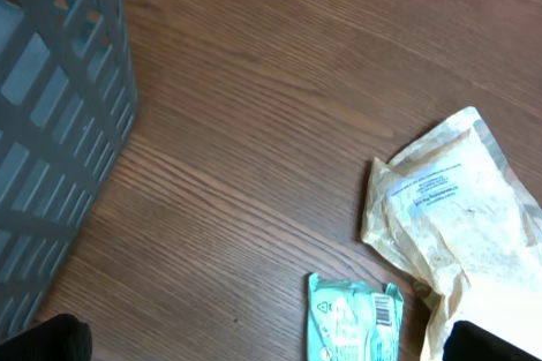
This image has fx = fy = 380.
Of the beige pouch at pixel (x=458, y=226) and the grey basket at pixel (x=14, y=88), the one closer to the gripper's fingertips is the grey basket.
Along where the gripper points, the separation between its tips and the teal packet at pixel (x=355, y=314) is 6 in.
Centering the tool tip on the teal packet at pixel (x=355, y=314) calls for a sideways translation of 3 in right.
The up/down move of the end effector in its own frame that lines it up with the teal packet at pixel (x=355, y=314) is 5 in down.
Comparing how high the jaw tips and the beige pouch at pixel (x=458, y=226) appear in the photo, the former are lower.
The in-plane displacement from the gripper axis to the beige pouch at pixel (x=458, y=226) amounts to 6 in right and 3 in down.
